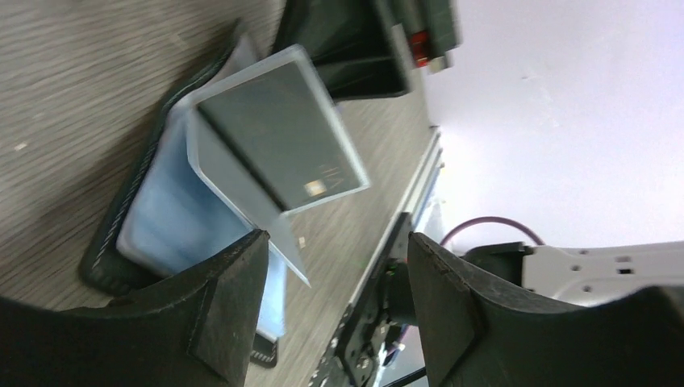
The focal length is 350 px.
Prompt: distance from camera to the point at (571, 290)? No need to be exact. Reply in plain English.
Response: In this image, the depth of the point at (571, 290) is roughly 27 cm.

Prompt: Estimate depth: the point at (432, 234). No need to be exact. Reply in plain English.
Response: The z-distance from the camera to the point at (432, 234) is 55 cm.

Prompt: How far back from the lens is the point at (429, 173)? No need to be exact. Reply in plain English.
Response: The point at (429, 173) appears at a camera distance of 54 cm.

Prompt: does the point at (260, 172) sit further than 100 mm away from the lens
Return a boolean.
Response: True

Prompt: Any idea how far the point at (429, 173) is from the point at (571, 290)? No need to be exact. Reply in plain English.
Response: distance from the point at (429, 173) to the point at (571, 290) is roughly 30 cm

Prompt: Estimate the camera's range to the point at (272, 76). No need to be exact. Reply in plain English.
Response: The range from the camera to the point at (272, 76) is 15 cm.

